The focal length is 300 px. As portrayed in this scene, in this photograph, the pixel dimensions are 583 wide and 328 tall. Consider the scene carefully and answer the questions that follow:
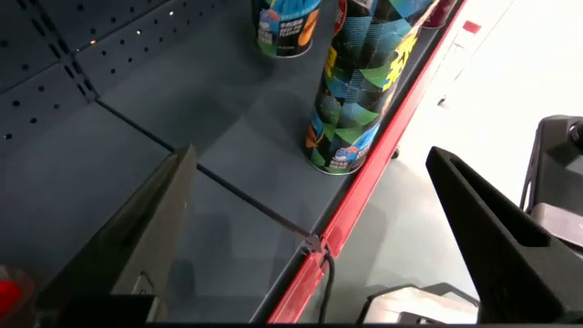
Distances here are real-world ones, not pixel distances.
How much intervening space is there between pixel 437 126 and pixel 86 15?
1.66 metres

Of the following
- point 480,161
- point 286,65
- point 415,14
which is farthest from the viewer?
point 480,161

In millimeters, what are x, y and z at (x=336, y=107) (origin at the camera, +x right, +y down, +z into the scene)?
(38, -53, 247)

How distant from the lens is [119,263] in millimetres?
72

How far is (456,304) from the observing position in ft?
3.15

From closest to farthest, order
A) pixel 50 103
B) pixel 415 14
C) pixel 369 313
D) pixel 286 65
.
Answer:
pixel 415 14 < pixel 50 103 < pixel 286 65 < pixel 369 313

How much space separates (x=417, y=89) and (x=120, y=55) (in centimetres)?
36.6

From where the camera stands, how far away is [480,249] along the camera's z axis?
9.8cm

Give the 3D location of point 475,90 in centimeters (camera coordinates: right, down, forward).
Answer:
(108.5, -47.9, 176.8)

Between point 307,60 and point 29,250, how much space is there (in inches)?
13.84

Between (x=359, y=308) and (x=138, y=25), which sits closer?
(x=138, y=25)

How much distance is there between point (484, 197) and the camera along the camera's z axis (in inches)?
4.16

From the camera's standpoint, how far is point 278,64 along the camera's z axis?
39.6 centimetres

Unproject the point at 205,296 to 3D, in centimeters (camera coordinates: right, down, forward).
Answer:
(-6.8, 10.0, 24.5)

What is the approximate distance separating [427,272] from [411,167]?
1.667 ft

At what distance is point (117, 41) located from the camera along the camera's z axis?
13.28 inches

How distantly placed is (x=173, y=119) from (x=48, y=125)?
0.404 ft

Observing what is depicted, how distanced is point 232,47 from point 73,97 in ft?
0.65

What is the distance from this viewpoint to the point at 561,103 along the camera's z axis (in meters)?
1.58

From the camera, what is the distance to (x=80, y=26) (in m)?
0.30

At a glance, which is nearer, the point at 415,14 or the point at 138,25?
the point at 415,14

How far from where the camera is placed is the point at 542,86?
1.63 meters

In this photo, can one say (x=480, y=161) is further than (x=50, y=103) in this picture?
Yes
